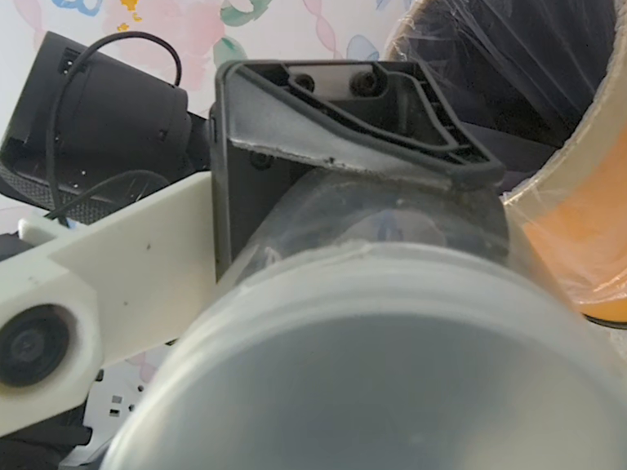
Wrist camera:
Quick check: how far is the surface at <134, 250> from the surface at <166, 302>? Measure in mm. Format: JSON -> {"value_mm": 22}
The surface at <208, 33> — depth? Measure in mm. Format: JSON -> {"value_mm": 739}
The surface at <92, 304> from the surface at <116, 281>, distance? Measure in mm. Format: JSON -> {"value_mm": 13}
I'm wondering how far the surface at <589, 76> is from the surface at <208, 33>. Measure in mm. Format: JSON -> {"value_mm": 500}
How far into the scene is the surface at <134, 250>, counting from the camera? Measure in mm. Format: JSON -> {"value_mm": 183}
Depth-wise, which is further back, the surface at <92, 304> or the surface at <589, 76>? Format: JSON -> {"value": "surface at <589, 76>"}
